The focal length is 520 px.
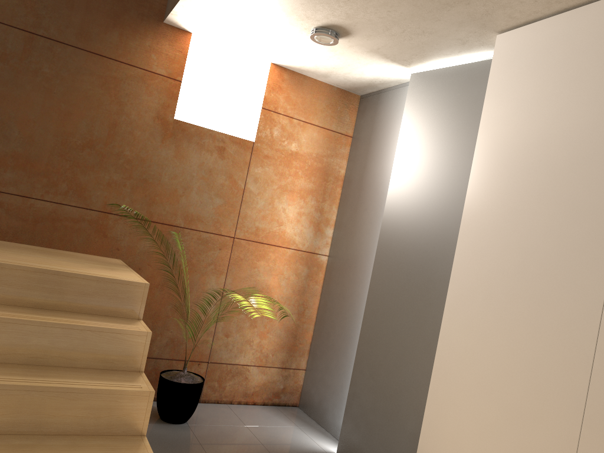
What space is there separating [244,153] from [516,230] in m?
2.08

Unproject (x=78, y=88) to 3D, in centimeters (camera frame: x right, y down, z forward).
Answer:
(-140, -87, 327)

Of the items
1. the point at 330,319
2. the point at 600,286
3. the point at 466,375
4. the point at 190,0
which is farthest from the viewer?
the point at 330,319

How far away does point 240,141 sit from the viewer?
149 inches

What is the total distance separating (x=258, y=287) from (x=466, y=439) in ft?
6.40

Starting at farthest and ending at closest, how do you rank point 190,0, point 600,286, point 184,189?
point 184,189 → point 190,0 → point 600,286

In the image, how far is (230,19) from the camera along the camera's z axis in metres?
3.21

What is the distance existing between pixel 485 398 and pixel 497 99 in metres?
1.43

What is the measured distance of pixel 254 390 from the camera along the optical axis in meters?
3.94

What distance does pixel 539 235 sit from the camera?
223 centimetres

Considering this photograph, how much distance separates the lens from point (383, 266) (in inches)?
130

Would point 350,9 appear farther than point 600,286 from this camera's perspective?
Yes

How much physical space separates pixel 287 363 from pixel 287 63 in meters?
2.26

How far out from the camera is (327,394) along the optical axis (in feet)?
12.4

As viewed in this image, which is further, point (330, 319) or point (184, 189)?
point (330, 319)

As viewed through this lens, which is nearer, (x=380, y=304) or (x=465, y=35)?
(x=465, y=35)

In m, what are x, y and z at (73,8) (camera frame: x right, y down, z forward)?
(-1.41, -1.35, 3.23)

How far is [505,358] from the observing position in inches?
88.9

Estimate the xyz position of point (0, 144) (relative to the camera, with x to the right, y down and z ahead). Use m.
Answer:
(-1.79, -0.49, 3.10)

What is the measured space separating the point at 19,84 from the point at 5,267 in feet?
4.56

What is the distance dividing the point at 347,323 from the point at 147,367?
142 cm

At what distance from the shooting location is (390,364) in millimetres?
3120

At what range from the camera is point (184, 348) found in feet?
12.1
